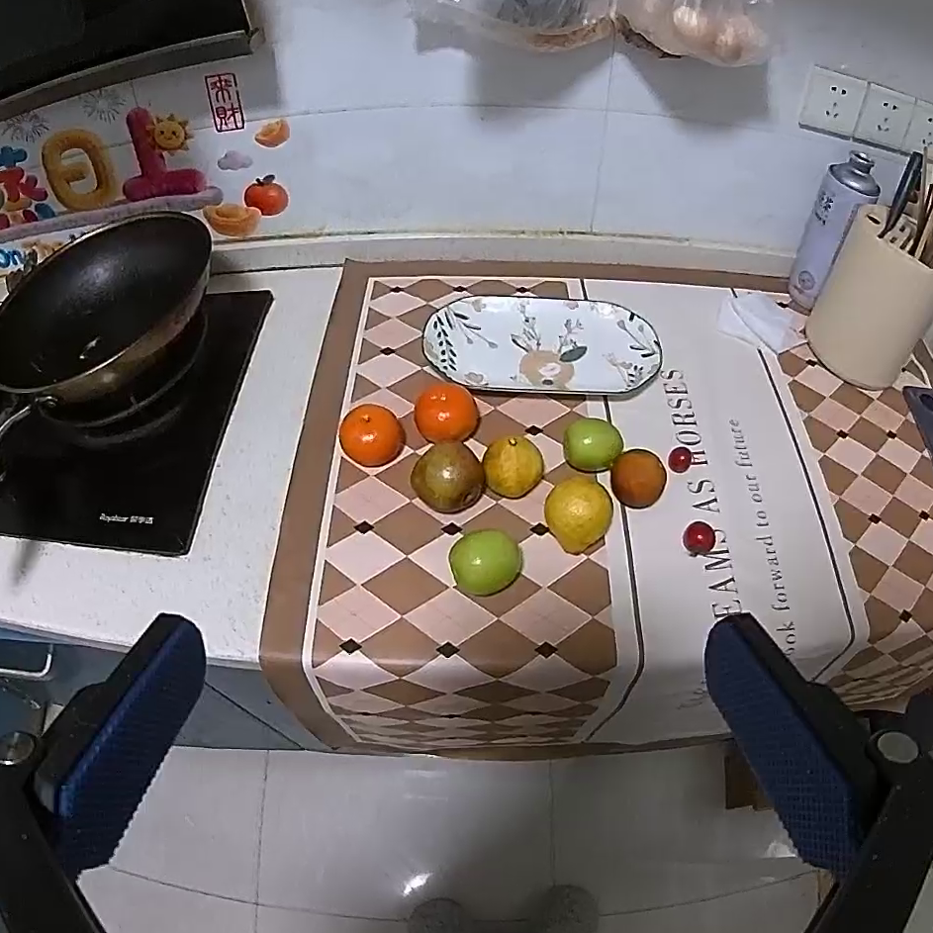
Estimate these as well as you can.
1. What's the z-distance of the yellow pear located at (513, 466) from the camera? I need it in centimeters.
That's 56.8 centimeters.
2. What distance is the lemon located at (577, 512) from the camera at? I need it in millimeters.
The depth is 527 millimeters.
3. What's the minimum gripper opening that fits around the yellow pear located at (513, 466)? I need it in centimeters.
Approximately 5.9 centimeters.
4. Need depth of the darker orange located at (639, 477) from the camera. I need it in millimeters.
Approximately 558 millimeters.
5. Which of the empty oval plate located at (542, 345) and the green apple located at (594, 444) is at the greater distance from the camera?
The empty oval plate.
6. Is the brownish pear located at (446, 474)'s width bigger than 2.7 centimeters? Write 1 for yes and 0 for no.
1
